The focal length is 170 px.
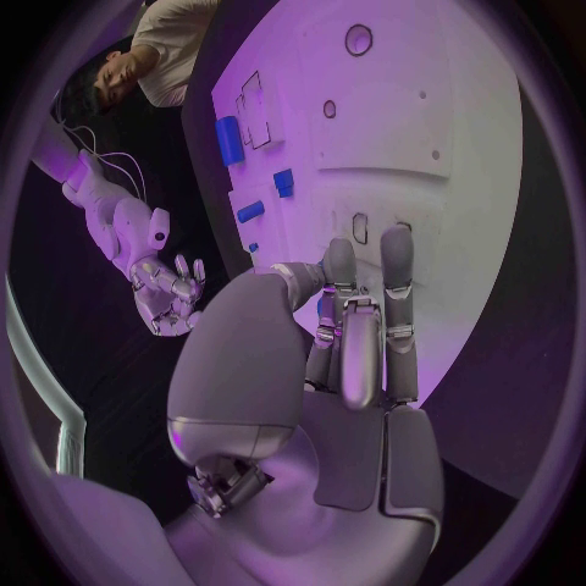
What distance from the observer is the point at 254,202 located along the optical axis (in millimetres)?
229

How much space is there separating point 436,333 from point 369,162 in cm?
13.0

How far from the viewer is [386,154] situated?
8.5 centimetres

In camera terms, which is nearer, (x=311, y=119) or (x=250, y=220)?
(x=311, y=119)

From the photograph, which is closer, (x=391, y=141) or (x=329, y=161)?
(x=391, y=141)

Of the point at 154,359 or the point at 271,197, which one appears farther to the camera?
the point at 154,359

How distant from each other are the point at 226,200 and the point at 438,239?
1.329 feet

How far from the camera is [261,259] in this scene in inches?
11.54

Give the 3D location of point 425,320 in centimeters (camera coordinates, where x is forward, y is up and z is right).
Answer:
(12.1, -2.0, 11.8)

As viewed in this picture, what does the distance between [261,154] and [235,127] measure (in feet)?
0.190

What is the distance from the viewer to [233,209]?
0.961 ft

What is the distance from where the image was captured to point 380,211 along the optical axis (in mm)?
110

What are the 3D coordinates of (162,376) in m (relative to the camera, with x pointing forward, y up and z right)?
(0.811, -0.429, -0.847)

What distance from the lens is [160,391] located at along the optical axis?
2.441ft

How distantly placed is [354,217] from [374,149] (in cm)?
4.8

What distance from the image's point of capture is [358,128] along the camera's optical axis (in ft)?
0.295

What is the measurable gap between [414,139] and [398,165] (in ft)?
0.059

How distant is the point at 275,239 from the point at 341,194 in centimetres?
12.3

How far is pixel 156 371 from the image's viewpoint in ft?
2.743

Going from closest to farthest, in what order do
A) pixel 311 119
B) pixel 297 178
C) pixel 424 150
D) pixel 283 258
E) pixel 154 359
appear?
pixel 424 150 < pixel 311 119 < pixel 297 178 < pixel 283 258 < pixel 154 359

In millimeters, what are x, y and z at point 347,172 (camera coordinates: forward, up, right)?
(119, 80, 43)

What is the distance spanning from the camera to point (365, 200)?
0.115 metres

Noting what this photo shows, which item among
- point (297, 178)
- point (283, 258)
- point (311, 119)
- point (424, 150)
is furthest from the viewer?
point (283, 258)
